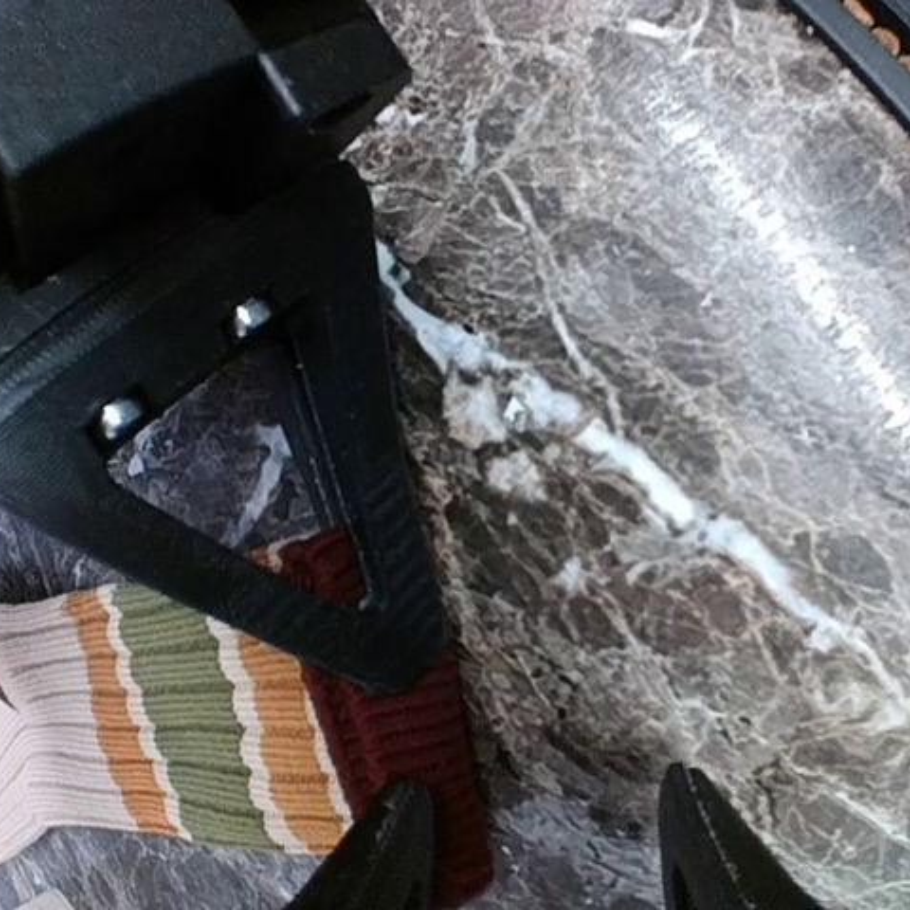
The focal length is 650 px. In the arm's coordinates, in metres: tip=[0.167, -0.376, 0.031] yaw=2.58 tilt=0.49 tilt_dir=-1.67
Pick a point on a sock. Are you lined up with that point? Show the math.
Sock: pixel (133, 649)
Spot straight below the gripper: (573, 750)
Gap right in the image ≈ -0.103 m
Gap up in the image ≈ 0.012 m
Image right, in the arm's axes = (cos(yaw), sin(yaw)) = (cos(2.58), sin(2.58)) = (-0.846, 0.533)
Image up, in the arm's axes = (-sin(yaw), cos(yaw)) = (-0.533, -0.846)
Move = gap right * image right + gap up * image up = -0.103 * (-0.846, 0.533) + 0.012 * (-0.533, -0.846) = (0.081, -0.065) m
Goal = tip + move = (0.167, -0.376) + (0.081, -0.065) = (0.248, -0.441) m
Length of the move = sqrt(0.081^2 + (-0.065)^2) = 0.104 m
Lined up (within 0.02 m)? 0.104 >= 0.02, so no
